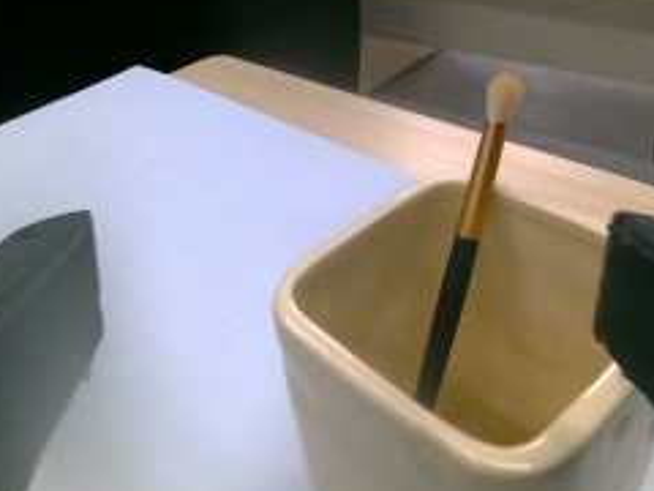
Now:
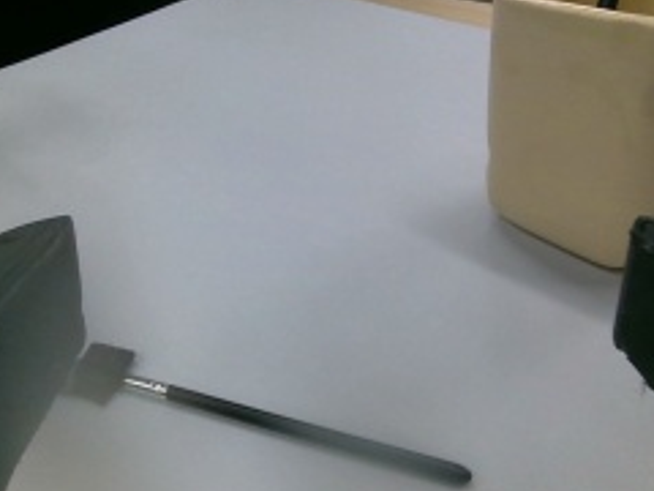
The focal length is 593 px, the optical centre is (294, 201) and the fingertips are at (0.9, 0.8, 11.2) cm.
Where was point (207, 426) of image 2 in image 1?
out of view
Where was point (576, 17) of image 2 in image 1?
[372, 404]
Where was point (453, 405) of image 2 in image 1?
out of view
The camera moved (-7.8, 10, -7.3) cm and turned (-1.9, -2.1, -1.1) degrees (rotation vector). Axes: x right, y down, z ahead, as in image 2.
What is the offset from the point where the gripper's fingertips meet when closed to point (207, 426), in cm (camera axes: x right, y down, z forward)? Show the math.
Same point in image 1: out of view, so can't triangulate
Depth by eye ≈ 21.8 cm
Right of the camera = (x − centre x) × depth ÷ focal length = (207 − 294) × 21.8 ÷ 593 = -3.2 cm
Down from the camera = (y − centre y) × depth ÷ focal length = (426 − 201) × 21.8 ÷ 593 = 8.3 cm
From the fingertips = (right, down, depth) − fingertips = (-3.2, 8.3, 21.8) − (0.9, 0.8, 11.2) = (-4.1, 7.5, 10.6) cm
Between the fingers? no
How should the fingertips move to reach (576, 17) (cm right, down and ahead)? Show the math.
Same point in image 1: (372, 404)
Lens distortion: small
Corrected for the turn = (372, 404) rotated by (1.9, 2.1, 1.1) degrees = (390, 385)
Disparity in y = 385 − 17 = 368 px
Pixels from centre = 385 − 201 = 184 px
Depth = (focal length × move down − pixels from centre × move ahead) ÷ disparity = (593 × 10 − 184 × (-7.3)) ÷ 368 = (5930 − (-1343.2)) ÷ 368 = 7273.2 ÷ 368 = 19.8 cm
Right of the camera = (x − centre x) × depth ÷ focal length = (576 − 294) × 19.8 ÷ 593 = 9.4 cm
Down from the camera = (y − centre y) × depth ÷ focal length = (17 − 201) × 19.8 ÷ 593 = -6.1 cm
From the fingertips = (right, down, depth) − fingertips = (9.4, -6.1, 19.8) − (0.9, 0.8, 11.2) = (8.5, -6.9, 8.6) cm
Between the fingers? no
